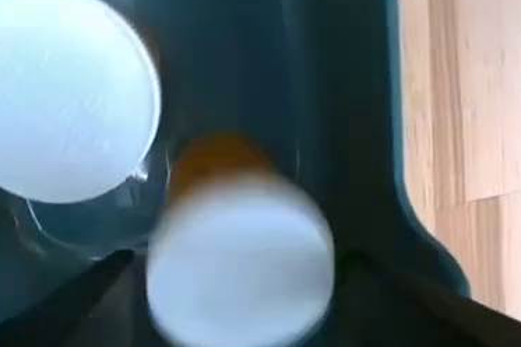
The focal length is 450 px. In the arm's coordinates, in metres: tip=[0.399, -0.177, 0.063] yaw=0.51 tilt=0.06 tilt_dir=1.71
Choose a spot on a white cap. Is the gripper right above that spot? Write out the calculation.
White cap: at (238, 273)
Going straight down, the gripper lands at: (246, 264)
Offset right in the picture: about -0.004 m
Offset up in the picture: about 0.007 m
Picture right, in the arm's axes = (cos(yaw), sin(yaw)) = (cos(0.51), sin(0.51)) = (0.873, 0.488)
Picture up, in the arm's axes = (-sin(yaw), cos(yaw)) = (-0.488, 0.873)
Move = offset right * picture right + offset up * picture up = -0.004 * (0.873, 0.488) + 0.007 * (-0.488, 0.873) = (-0.007, 0.004) m
Target = tip + move = (0.399, -0.177) + (-0.007, 0.004) = (0.392, -0.173) m
Length of the move = sqrt((-0.007)^2 + 0.004^2) = 0.008 m
Lined up (within 0.02 m)? 0.008 < 0.02, so yes
